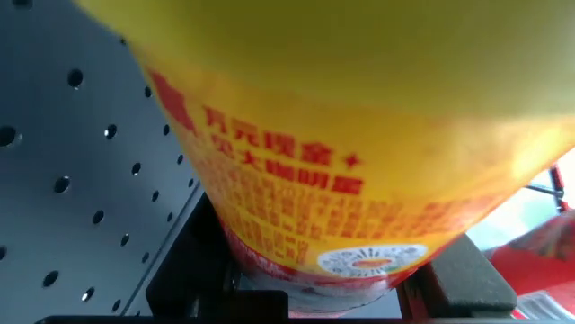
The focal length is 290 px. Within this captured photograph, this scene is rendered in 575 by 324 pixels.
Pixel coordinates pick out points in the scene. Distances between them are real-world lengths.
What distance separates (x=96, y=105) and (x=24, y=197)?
0.122ft

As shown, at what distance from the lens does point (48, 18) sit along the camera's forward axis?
0.083 m

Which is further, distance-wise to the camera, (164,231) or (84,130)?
(164,231)

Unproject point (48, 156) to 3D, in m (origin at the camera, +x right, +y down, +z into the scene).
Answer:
(-0.076, -0.004, 0.093)

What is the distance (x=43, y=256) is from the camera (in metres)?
0.099

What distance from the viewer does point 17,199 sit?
0.087m

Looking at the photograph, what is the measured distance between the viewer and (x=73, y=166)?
10.2cm

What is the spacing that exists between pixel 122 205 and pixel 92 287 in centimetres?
3.6

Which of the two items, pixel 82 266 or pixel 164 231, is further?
pixel 164 231

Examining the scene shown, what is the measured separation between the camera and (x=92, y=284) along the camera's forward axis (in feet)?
0.402

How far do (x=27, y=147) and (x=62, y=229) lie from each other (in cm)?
3.3

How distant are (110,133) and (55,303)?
66 millimetres

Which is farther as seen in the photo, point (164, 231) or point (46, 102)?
point (164, 231)

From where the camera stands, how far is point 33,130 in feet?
0.286

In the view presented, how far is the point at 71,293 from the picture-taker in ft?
0.370

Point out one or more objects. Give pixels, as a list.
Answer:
- can (360, 171)

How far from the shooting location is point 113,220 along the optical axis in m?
0.127

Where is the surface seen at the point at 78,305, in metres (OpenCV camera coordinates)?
(-0.084, 0.056, 0.118)
